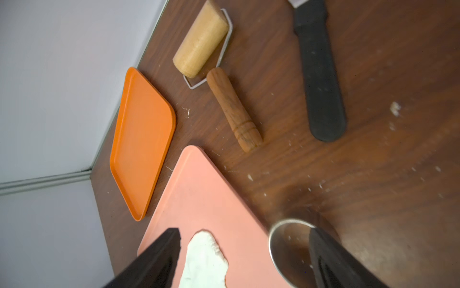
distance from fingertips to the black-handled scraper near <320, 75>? 0.154 meters away.
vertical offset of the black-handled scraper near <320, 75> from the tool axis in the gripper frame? Move 0.074 meters up.
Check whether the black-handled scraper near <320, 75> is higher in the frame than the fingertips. Yes.
